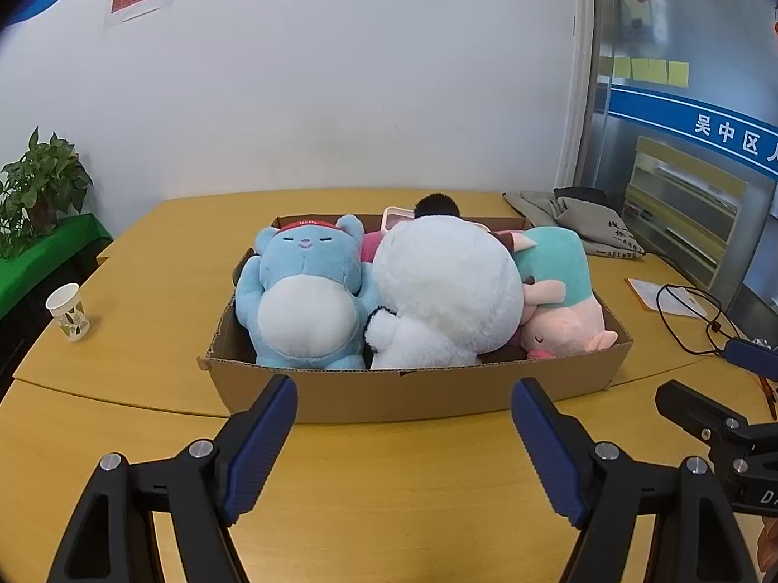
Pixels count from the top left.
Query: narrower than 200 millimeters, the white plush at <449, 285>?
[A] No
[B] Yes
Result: [B] Yes
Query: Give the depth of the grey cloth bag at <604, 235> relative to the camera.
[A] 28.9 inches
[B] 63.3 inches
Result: [A] 28.9 inches
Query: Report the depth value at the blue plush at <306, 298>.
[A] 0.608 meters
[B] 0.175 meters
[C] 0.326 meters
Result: [C] 0.326 meters
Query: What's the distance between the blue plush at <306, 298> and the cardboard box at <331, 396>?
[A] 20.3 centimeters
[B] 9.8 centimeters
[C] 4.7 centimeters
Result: [B] 9.8 centimeters
